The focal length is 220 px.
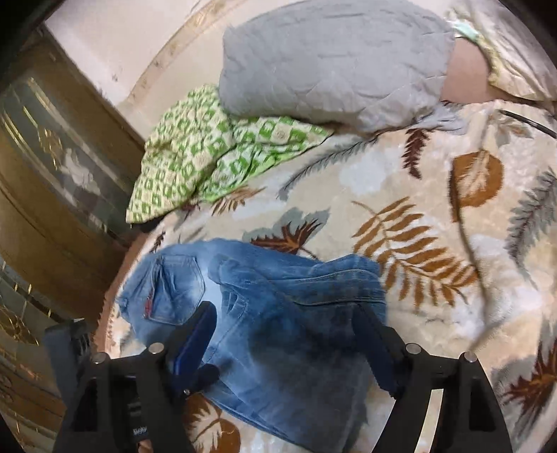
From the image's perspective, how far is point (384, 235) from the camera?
0.754 feet

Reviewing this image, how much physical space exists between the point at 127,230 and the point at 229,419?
1.112 meters

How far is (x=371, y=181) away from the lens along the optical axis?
0.962 feet

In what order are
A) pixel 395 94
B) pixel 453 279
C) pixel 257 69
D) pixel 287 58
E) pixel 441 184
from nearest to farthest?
pixel 453 279, pixel 441 184, pixel 395 94, pixel 287 58, pixel 257 69

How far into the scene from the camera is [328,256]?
251 mm

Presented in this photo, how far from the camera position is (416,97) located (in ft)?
0.871

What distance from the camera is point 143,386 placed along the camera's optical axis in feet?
0.151

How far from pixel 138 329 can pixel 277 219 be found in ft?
0.929

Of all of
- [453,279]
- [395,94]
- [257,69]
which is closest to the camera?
[453,279]

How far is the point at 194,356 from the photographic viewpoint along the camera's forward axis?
0.074 m

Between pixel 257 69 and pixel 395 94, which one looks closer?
pixel 395 94

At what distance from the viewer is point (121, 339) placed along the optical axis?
1.170 feet

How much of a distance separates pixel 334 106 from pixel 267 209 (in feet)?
0.748

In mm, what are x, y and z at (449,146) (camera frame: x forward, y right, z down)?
(246, 263, -133)

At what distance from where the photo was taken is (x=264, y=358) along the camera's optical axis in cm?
17.6

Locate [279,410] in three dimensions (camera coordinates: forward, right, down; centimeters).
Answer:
(12.9, 0.0, 14.6)

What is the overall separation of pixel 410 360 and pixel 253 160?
484mm

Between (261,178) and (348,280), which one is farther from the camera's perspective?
(261,178)

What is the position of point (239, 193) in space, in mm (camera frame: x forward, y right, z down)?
(460, -83, -72)

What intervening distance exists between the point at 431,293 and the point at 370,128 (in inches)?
11.66

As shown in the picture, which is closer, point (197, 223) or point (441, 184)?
point (441, 184)

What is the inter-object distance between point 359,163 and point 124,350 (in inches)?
23.30

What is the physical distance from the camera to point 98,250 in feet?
2.648
